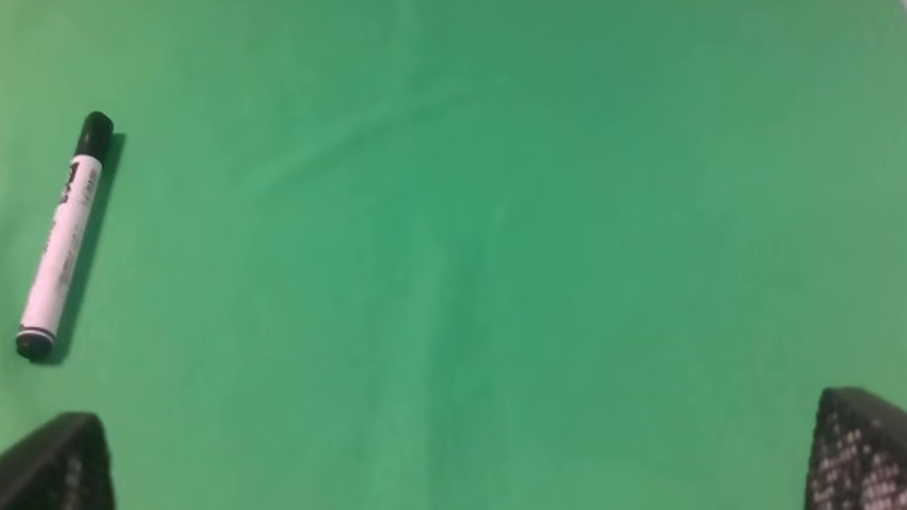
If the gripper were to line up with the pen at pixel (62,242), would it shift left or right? Left
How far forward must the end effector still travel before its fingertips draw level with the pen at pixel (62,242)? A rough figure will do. 0.30 metres
